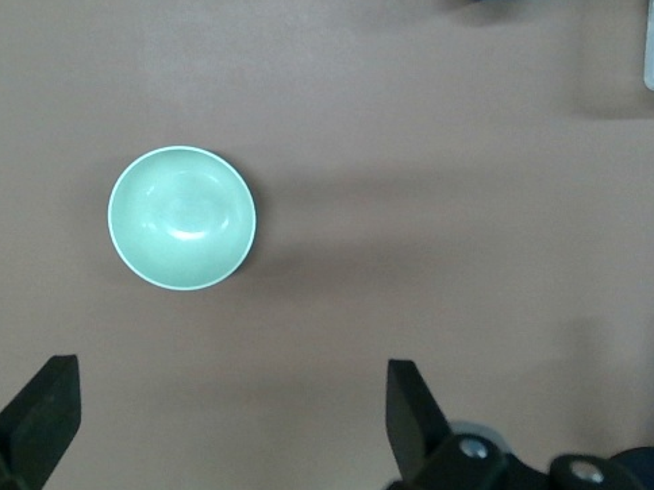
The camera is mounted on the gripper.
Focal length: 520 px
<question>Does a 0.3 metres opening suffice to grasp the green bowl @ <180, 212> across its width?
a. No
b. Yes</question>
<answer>b</answer>
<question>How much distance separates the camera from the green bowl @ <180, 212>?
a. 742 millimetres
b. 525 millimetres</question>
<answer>b</answer>
